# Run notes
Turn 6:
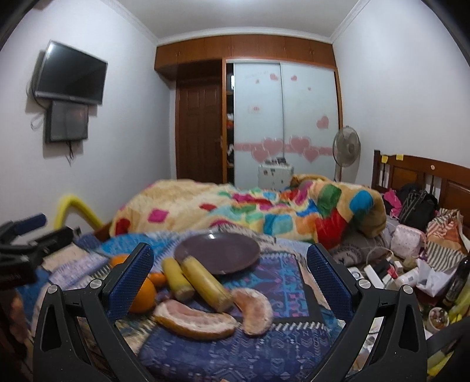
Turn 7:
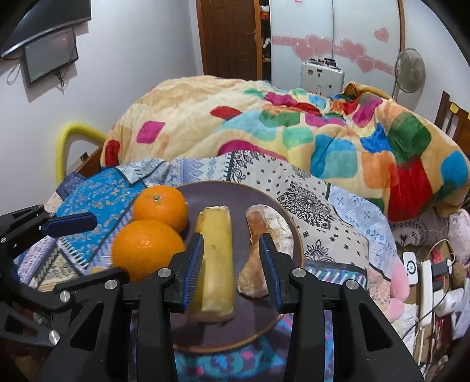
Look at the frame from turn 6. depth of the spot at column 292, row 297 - 10 inches.
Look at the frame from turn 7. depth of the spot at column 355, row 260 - 6 inches.
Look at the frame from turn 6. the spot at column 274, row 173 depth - 72 inches.
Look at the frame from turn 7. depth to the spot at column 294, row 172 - 13 inches.
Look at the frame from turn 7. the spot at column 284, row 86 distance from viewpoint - 60 inches.
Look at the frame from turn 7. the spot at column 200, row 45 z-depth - 74 inches.
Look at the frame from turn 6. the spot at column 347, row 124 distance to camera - 70 inches.
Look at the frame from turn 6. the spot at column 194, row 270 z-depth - 11 inches.
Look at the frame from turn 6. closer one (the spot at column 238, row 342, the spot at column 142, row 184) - The spot at column 238, row 342.
